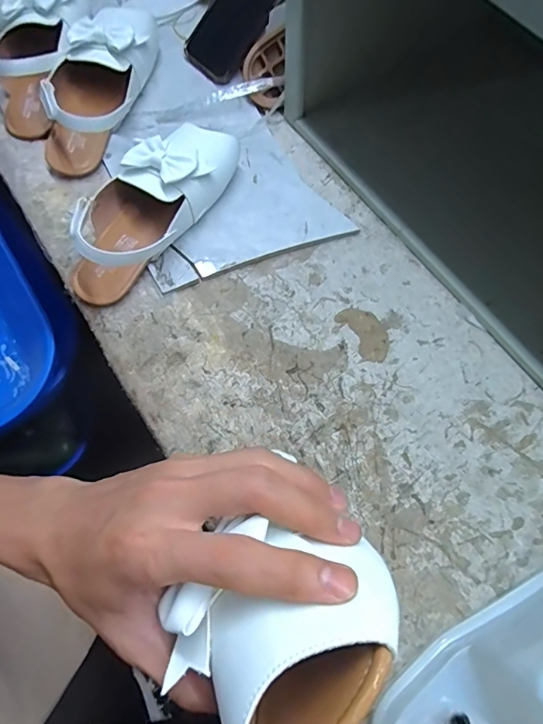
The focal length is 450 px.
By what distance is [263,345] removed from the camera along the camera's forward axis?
1.382 ft

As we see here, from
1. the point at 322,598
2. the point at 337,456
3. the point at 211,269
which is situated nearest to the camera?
the point at 322,598

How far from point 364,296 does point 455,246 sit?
0.364 ft

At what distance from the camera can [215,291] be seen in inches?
17.35

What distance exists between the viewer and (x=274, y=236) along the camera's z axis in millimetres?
450

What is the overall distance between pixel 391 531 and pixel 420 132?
0.422 m

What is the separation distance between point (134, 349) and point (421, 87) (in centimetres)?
41.8

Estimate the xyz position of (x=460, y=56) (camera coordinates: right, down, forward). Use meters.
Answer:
(0.203, -0.329, 0.489)

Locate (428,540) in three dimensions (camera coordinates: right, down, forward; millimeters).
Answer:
(124, 141, 359)

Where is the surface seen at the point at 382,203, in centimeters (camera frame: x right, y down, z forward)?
(11.7, -16.6, 47.6)

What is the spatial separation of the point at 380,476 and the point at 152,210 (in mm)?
334

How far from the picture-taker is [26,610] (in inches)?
17.19

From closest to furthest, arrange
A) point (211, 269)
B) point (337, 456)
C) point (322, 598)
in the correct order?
point (322, 598) → point (337, 456) → point (211, 269)

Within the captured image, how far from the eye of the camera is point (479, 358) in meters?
0.414

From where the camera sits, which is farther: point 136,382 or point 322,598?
point 136,382

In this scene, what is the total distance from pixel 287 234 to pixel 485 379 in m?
0.231

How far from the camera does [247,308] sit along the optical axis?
0.434 meters

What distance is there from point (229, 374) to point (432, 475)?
194mm

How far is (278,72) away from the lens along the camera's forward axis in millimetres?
495

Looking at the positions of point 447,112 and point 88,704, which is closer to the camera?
point 88,704

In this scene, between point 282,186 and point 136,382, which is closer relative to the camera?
point 136,382

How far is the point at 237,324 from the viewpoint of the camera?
1.404 feet

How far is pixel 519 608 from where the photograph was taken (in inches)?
12.76
